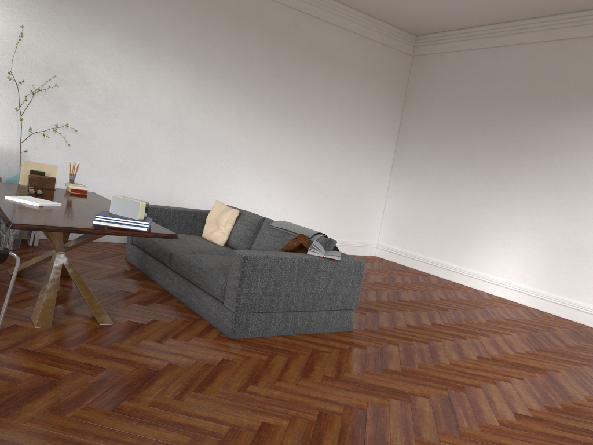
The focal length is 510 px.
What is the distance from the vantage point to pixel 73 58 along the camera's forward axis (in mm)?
6045

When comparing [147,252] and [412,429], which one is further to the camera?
[147,252]

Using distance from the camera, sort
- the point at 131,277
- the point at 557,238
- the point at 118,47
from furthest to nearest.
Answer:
the point at 557,238
the point at 118,47
the point at 131,277

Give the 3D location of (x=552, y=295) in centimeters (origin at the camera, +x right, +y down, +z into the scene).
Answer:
(343, 83, 688)

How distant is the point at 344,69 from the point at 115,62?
3674mm

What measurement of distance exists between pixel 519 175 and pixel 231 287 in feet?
17.2

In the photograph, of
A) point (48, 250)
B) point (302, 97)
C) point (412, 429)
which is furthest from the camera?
point (302, 97)

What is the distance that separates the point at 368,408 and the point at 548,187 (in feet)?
17.3

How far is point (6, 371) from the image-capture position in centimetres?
275

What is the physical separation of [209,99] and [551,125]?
4.71 metres

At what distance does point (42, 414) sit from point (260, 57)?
611 centimetres

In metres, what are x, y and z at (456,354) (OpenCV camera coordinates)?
(1.37, 1.03, 4.38)

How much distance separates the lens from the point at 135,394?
2.73 meters

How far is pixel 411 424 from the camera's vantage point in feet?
9.62

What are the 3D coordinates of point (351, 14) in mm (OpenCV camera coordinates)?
(870, -3489, 8165)

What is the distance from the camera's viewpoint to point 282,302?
404 centimetres

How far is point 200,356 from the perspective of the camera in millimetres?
3399

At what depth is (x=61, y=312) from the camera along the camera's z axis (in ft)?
12.5

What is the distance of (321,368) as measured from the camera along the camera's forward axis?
354 centimetres

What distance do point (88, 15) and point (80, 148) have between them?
61.5 inches

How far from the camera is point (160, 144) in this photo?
22.5 feet

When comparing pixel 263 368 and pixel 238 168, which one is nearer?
pixel 263 368

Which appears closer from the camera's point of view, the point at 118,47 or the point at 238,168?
the point at 118,47
